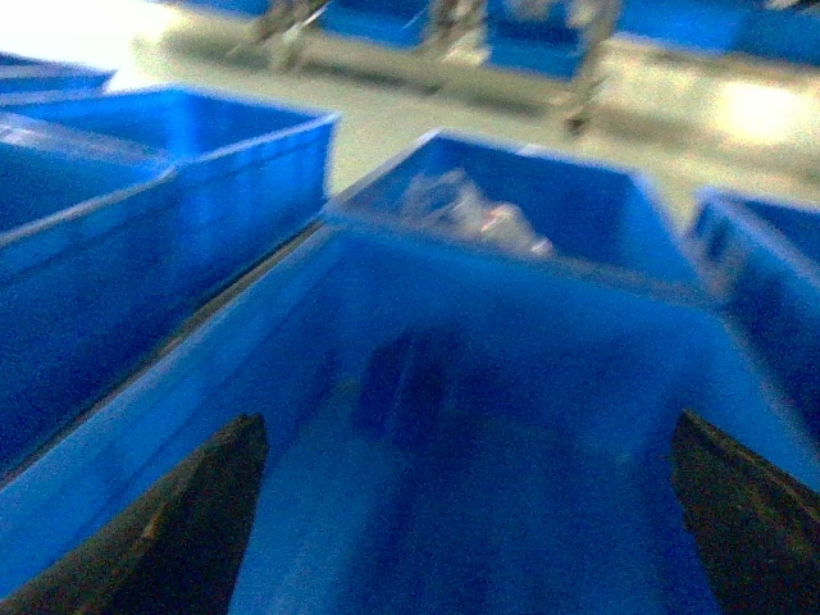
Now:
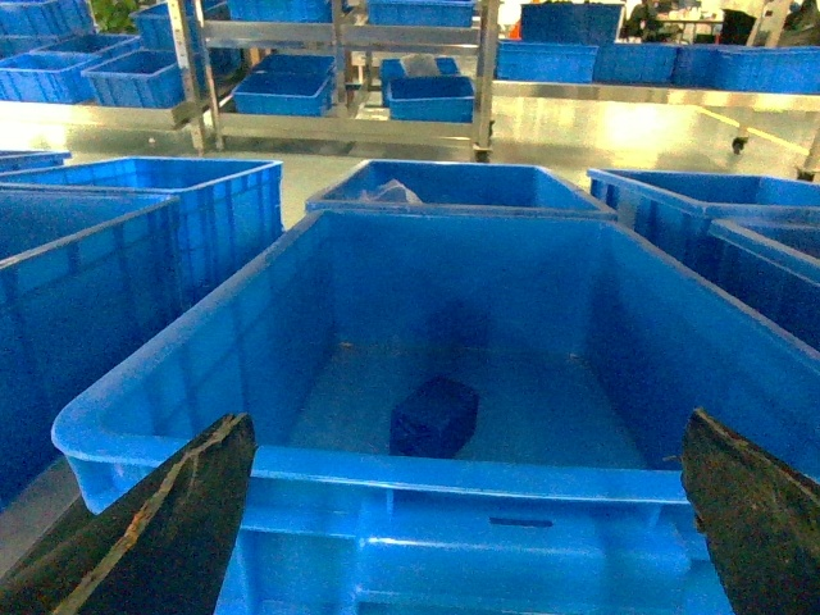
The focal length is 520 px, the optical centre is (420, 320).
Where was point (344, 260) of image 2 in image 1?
[358, 292]
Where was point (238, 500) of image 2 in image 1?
on the gripper
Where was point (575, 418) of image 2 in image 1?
[606, 578]
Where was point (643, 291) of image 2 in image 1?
hidden
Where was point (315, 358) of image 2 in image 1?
[296, 419]
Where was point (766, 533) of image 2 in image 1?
on the gripper
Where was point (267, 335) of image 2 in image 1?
[194, 447]
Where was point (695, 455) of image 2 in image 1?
on the gripper
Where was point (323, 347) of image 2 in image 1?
[312, 400]
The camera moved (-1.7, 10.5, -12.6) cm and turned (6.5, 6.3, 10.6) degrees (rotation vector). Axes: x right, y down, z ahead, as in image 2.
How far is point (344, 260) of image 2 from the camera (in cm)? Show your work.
Same point in image 1: (358, 292)
Lens distortion: small
Corrected for the turn = (358, 292) rotated by (-6.5, -6.3, -10.6) degrees = (300, 368)
Disparity in y = 368 − 260 = 108 px
Pixels from centre = 368 − 320 = 48 px
Depth = (focal length × move down − pixels from centre × move ahead) ÷ disparity = (520 × 10.5 − 48 × (-12.6)) ÷ 108 = (5460 − (-604.8)) ÷ 108 = 6064.8 ÷ 108 = 56.2 cm
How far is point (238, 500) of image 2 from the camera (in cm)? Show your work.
Same point in image 1: it moves with the camera, so can't triangulate
Estimated depth ≈ 9.4 cm
